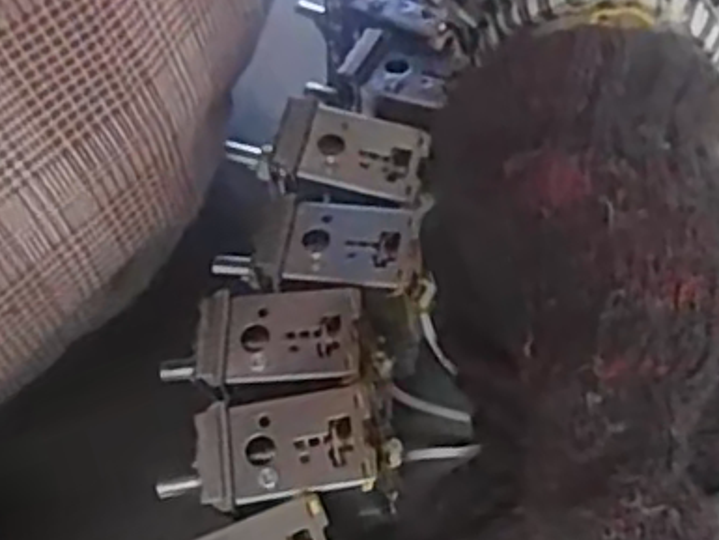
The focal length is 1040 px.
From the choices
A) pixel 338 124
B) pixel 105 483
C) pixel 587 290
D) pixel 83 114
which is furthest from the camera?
pixel 105 483

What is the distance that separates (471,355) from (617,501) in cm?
7.2

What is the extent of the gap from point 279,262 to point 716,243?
103 mm

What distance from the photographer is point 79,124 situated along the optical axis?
20.8 centimetres

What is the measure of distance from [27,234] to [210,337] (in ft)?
0.163

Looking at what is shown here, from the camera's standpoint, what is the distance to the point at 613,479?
17.4 centimetres

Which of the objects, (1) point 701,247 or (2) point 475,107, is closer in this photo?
(1) point 701,247

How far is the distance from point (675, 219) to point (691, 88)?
0.036 m

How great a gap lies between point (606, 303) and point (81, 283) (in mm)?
109

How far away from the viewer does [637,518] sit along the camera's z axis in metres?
0.168

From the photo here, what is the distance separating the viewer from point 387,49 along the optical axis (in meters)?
0.292

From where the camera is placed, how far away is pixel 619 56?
0.212 metres

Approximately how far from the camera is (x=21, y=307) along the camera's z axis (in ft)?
0.700

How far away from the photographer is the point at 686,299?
18.5 cm

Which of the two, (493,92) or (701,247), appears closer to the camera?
(701,247)

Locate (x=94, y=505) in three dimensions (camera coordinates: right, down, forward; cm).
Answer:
(-8.3, 7.4, 32.3)

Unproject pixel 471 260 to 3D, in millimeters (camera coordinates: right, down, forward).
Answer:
(24, -2, 223)

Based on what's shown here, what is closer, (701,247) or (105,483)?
(701,247)

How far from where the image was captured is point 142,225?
8.94 inches

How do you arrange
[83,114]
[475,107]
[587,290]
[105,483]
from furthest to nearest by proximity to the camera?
1. [105,483]
2. [475,107]
3. [83,114]
4. [587,290]

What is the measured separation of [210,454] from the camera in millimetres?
221

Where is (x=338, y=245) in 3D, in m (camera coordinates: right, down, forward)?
(-0.005, -0.005, 0.252)
